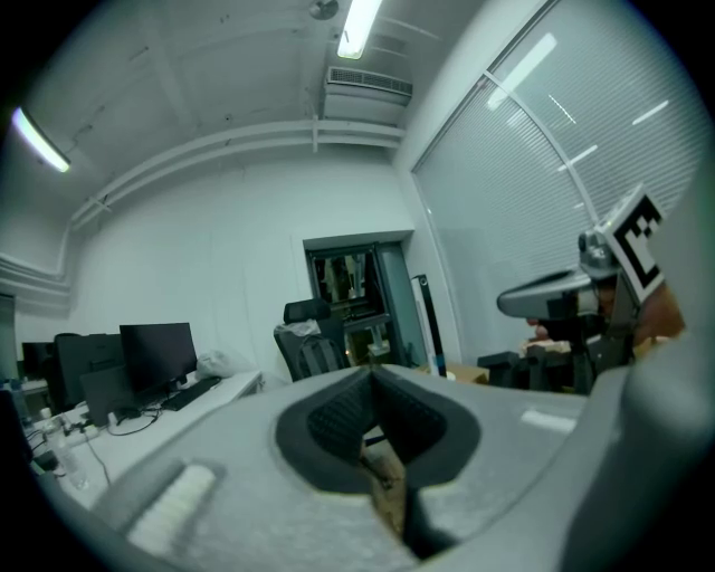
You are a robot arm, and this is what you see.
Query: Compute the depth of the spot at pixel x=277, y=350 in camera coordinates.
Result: Approx. 140.0 centimetres.
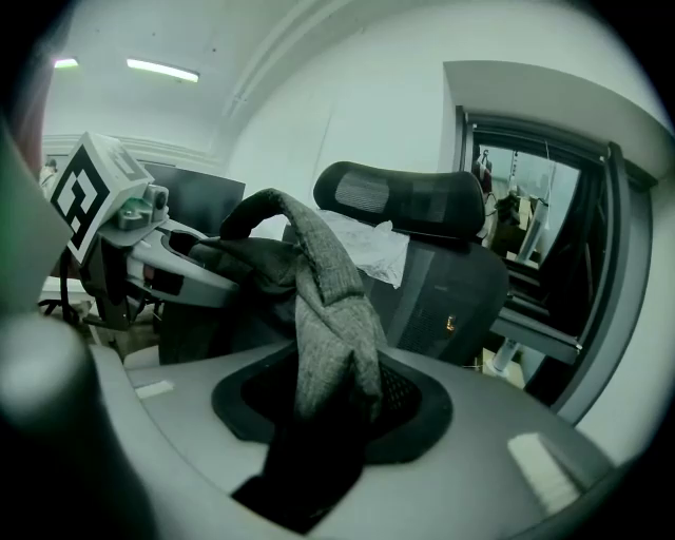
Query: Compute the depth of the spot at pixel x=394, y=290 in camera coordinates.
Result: Approx. 31.9 centimetres.
